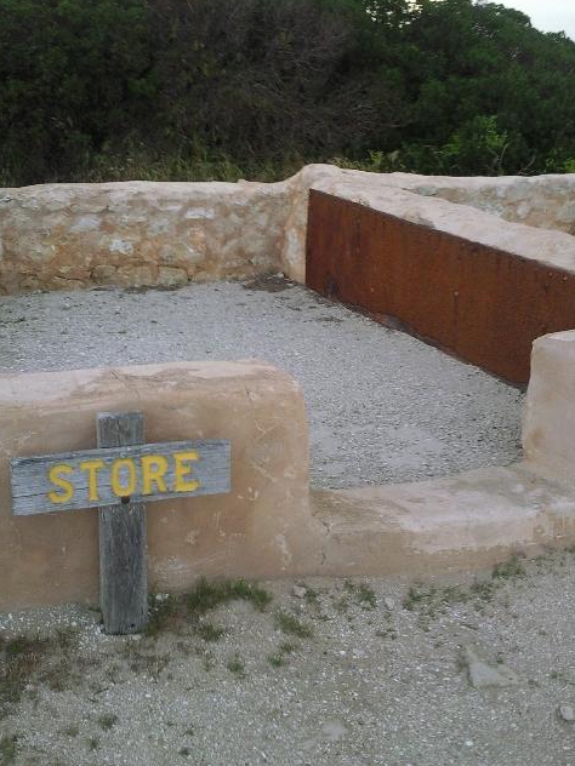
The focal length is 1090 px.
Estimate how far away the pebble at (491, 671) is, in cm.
316.0
